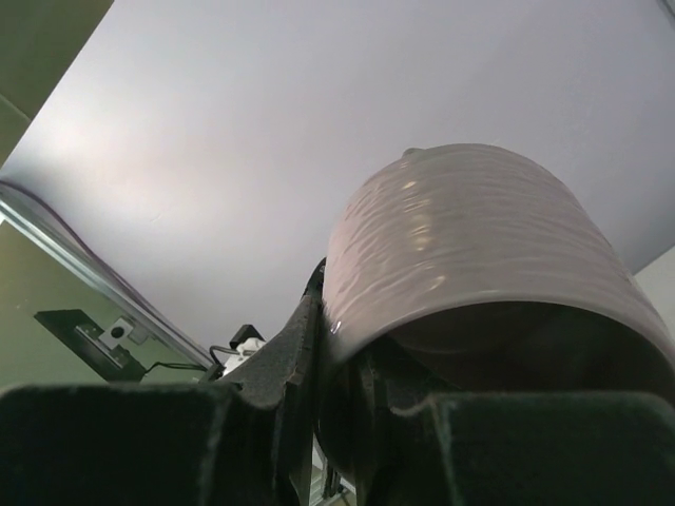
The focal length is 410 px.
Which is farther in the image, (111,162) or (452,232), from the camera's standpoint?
(111,162)

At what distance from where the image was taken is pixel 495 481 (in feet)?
0.097

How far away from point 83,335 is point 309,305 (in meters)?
0.799

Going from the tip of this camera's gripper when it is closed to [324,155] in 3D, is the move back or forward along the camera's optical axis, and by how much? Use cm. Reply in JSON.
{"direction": "forward", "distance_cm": 57.0}

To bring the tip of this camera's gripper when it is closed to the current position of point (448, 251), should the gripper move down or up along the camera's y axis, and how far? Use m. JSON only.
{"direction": "up", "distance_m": 0.017}

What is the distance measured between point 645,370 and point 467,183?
69mm

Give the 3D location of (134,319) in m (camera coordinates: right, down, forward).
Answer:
(-0.417, 0.135, 0.826)

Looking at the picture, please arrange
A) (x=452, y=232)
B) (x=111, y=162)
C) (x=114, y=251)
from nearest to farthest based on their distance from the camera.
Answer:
1. (x=452, y=232)
2. (x=111, y=162)
3. (x=114, y=251)

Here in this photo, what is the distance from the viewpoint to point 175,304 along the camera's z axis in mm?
832

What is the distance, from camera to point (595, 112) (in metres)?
0.682

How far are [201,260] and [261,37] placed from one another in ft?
1.354

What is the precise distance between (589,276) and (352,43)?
2.175ft

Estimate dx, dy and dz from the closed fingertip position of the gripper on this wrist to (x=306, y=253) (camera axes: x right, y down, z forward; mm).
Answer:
(-64, -16, 635)

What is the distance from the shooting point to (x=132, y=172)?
74.3 cm

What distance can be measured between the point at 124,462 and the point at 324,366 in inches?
2.84

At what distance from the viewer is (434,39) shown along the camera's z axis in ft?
2.140

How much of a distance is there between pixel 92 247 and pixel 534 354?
33.68 inches

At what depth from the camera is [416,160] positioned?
0.137m

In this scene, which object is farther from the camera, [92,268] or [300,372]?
[92,268]

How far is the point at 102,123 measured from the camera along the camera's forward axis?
715 millimetres

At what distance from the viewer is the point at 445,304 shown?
0.277 ft

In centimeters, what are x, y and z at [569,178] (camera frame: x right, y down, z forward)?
(40.2, -13.1, 72.1)

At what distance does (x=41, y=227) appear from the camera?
0.763 metres

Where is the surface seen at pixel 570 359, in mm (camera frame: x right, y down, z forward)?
(78, 36, 139)

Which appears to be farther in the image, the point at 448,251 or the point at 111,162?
the point at 111,162

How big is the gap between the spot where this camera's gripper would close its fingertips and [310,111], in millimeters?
605

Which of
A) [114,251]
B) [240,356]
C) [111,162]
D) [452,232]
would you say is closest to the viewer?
[452,232]
